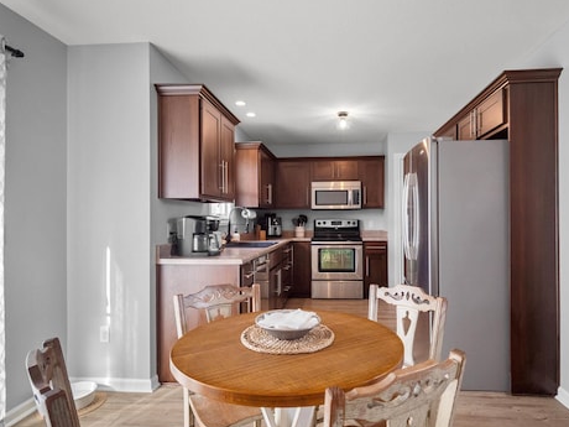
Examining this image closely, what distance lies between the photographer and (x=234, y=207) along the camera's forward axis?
5114 mm

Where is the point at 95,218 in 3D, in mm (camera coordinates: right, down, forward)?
(-1364, 40, 2637)

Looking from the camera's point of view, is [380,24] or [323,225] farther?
[323,225]

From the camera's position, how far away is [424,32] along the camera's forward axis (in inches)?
94.3

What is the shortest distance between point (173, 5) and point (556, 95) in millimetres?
2566

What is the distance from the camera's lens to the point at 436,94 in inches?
141

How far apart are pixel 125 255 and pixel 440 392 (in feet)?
7.71

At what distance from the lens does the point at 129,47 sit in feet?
8.69

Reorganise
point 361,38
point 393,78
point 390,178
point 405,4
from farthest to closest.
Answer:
point 390,178, point 393,78, point 361,38, point 405,4

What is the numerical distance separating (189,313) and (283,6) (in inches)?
86.5

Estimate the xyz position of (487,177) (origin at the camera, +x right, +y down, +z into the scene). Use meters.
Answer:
(1.47, -0.26, 2.41)

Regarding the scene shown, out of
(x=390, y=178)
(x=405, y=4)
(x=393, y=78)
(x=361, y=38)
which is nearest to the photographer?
(x=405, y=4)

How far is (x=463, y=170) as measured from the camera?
2445 mm

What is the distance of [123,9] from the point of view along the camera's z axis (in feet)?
7.34

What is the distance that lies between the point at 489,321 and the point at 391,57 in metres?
2.15

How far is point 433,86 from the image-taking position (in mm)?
3352

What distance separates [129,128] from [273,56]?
1.23 meters

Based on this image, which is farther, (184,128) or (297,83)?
(297,83)

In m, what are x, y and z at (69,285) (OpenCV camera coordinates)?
(-1.56, 0.53, 2.65)

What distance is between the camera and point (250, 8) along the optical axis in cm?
217

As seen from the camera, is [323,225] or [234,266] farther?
[323,225]

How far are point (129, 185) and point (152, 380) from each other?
1427mm

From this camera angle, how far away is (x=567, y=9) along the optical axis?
81.5 inches
